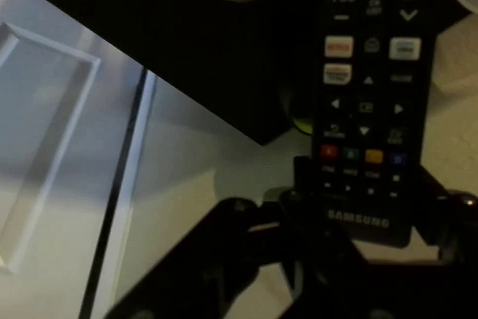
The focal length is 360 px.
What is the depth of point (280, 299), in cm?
41.2
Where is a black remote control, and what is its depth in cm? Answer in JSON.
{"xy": [376, 34], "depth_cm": 13.2}
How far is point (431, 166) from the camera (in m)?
0.354
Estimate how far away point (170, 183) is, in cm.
68.2
